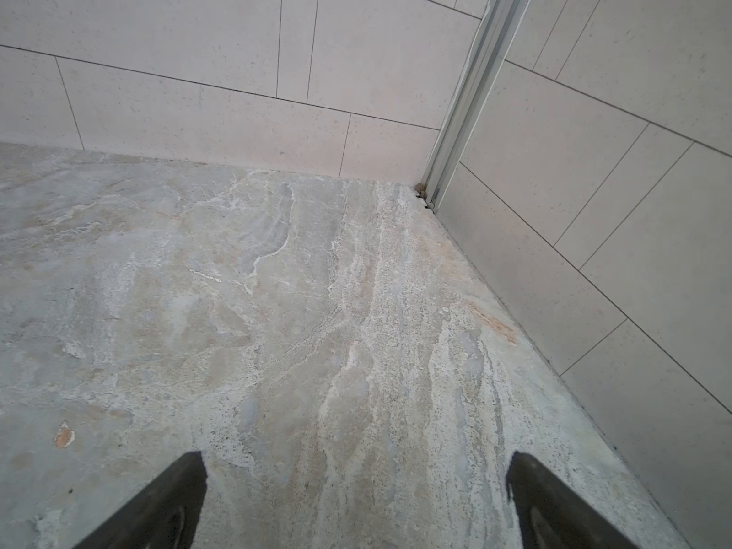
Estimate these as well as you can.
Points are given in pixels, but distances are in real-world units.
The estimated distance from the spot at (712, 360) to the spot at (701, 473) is 7.9 centimeters.
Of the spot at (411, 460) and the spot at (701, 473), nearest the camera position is the spot at (411, 460).
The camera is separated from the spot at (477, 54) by 41.6 centimeters.
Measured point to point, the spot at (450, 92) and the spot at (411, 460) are 43.9 centimeters apart.
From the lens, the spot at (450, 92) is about 44.4 centimeters away.
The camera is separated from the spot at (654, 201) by 26.0 centimeters.
